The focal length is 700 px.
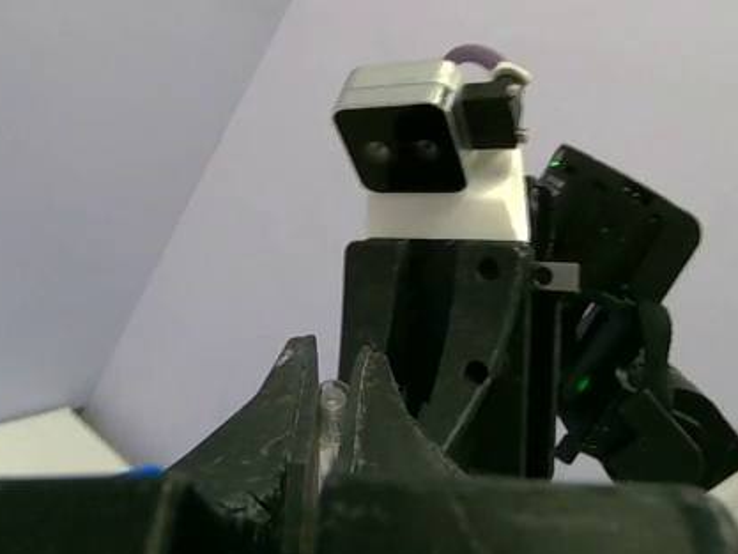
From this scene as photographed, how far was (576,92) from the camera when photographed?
0.721 meters

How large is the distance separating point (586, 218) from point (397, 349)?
119mm

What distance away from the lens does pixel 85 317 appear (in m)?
0.902

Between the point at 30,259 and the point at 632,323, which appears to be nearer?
the point at 632,323

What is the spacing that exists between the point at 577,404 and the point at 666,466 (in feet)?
0.146

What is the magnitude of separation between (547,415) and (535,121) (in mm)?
577

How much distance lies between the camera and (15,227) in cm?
71.9

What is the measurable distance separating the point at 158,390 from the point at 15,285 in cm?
25.8

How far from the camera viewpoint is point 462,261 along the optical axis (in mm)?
205

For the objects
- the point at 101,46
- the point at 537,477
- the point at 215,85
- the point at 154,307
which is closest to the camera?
the point at 537,477

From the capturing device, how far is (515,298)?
0.197 metres

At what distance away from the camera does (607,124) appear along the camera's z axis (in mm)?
709

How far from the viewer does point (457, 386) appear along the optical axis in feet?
0.616

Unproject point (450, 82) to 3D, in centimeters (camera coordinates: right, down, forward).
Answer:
(2.5, -6.1, 21.7)

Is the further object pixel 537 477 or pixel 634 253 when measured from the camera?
pixel 634 253

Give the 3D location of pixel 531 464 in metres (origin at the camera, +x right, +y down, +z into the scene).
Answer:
(0.049, 0.056, 0.207)

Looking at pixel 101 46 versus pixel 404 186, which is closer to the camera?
pixel 404 186

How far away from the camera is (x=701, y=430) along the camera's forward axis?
11.55 inches

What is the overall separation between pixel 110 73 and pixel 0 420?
0.477 meters

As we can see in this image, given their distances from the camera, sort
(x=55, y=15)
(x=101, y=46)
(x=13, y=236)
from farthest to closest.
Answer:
(x=13, y=236)
(x=101, y=46)
(x=55, y=15)

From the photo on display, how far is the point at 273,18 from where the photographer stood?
0.843 m

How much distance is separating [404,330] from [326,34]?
0.695 m

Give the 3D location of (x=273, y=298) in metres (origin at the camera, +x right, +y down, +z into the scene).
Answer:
(-0.120, 0.027, 0.878)
